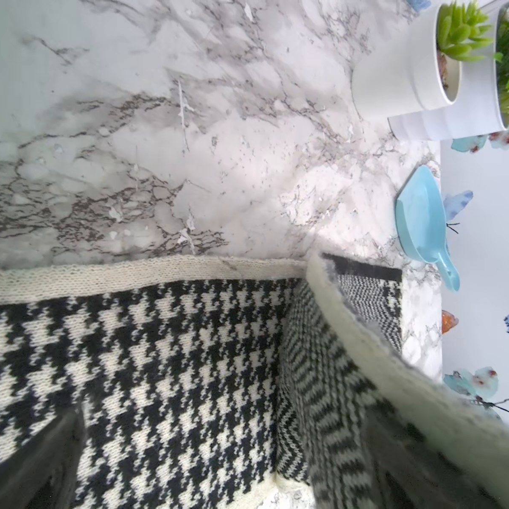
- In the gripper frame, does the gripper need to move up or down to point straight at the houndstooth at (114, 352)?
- Down.
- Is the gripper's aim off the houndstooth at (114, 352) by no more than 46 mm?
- No.
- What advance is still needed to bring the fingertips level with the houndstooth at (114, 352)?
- 0.071 m.
